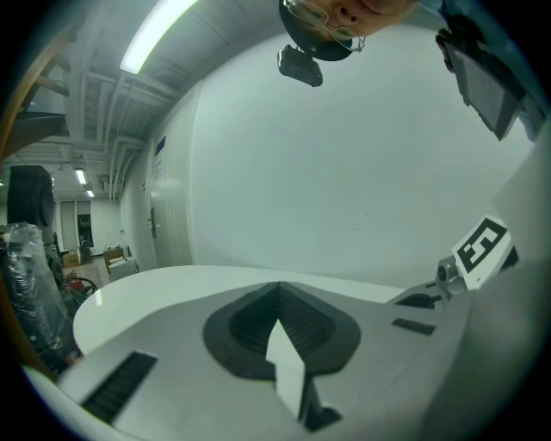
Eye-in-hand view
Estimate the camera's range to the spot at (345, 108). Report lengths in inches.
11.6 in.
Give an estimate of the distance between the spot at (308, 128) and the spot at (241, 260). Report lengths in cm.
56.7 cm.
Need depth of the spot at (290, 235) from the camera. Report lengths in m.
0.437 m.
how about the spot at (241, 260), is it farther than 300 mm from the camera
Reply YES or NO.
YES.
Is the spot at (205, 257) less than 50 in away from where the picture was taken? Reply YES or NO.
YES.
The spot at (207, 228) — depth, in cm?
61.9 cm.
